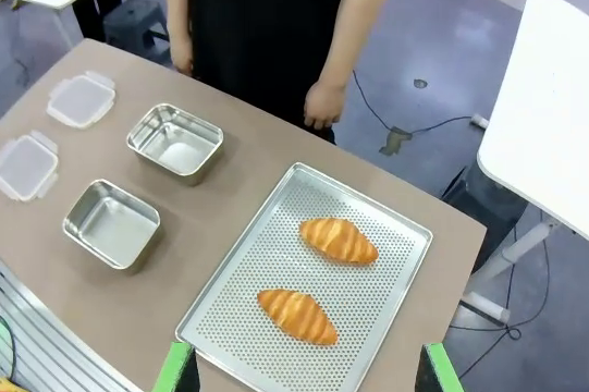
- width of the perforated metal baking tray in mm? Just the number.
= 309
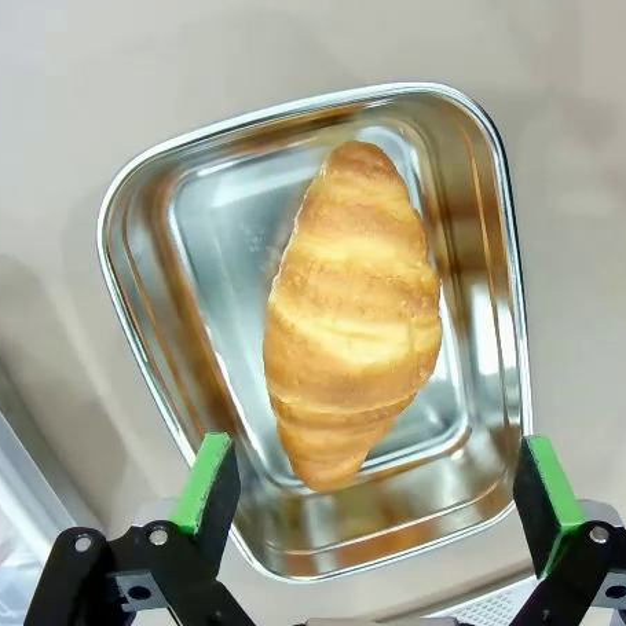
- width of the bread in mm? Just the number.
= 63
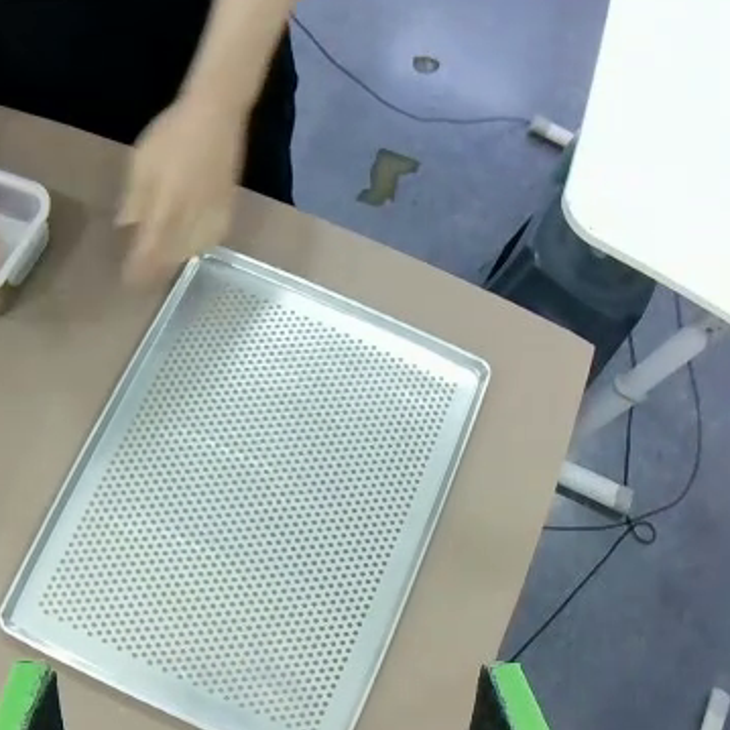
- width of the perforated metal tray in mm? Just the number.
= 310
